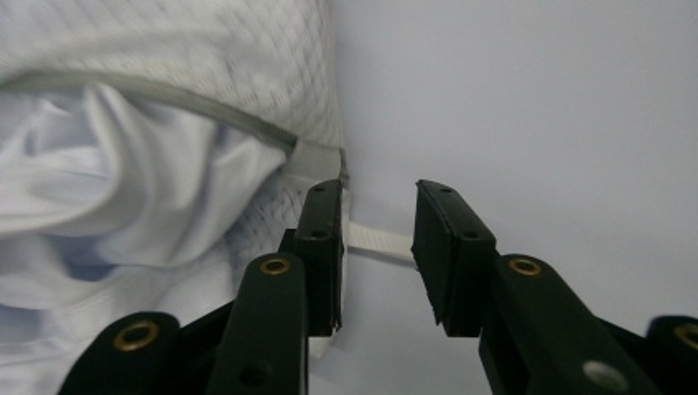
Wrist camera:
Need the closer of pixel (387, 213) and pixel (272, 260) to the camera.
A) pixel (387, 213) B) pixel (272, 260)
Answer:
B
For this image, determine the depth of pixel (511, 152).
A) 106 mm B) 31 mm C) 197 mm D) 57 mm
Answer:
C
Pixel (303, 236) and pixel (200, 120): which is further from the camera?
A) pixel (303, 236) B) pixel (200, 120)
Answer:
B
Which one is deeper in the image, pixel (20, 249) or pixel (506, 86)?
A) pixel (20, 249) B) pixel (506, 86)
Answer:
B
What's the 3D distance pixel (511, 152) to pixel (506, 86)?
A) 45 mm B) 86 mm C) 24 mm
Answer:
A
